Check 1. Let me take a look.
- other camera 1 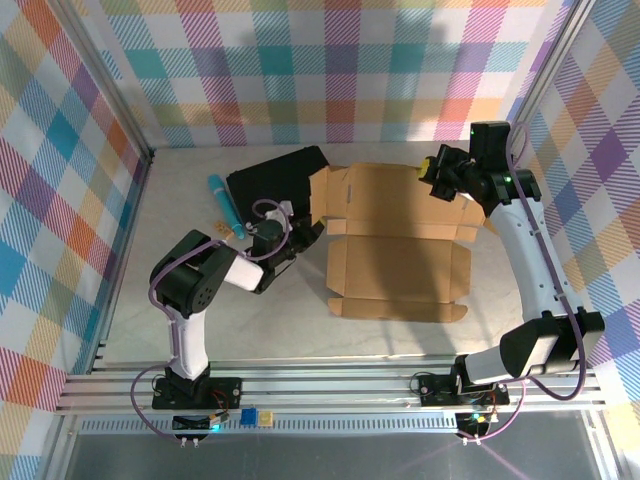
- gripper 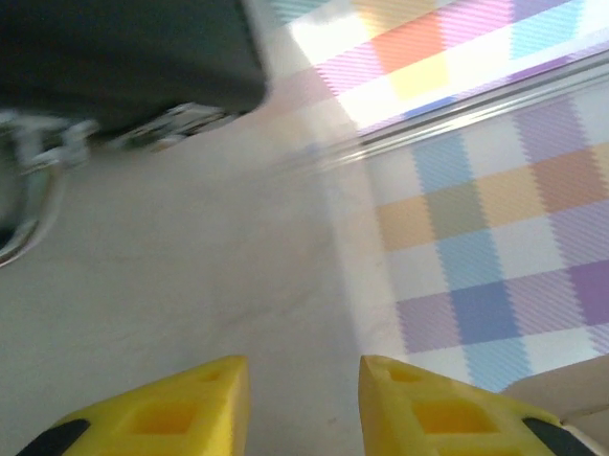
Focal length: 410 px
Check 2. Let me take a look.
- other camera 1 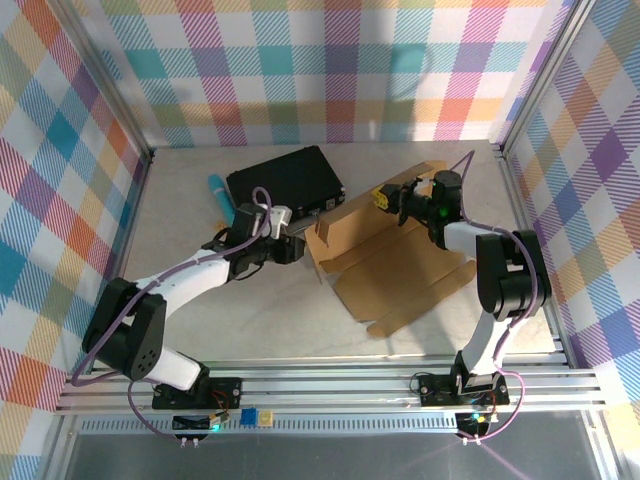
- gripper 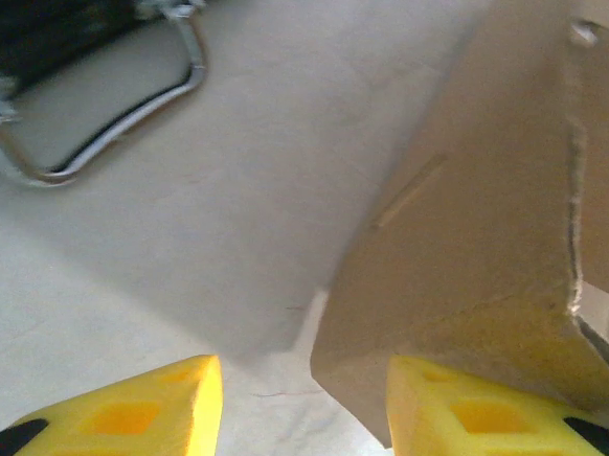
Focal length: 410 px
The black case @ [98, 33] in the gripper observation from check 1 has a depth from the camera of 9.6 centimeters.
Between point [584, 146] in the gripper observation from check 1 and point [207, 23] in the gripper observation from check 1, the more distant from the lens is point [584, 146] in the gripper observation from check 1.
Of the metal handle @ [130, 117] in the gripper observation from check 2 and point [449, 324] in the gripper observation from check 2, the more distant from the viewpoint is the metal handle @ [130, 117] in the gripper observation from check 2.
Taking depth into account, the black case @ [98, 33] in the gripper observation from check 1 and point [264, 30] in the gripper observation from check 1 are 33.8 centimeters apart.
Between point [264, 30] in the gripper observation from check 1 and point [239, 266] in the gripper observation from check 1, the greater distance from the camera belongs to point [264, 30] in the gripper observation from check 1.
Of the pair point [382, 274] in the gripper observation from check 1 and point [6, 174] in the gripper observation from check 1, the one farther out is point [382, 274] in the gripper observation from check 1.
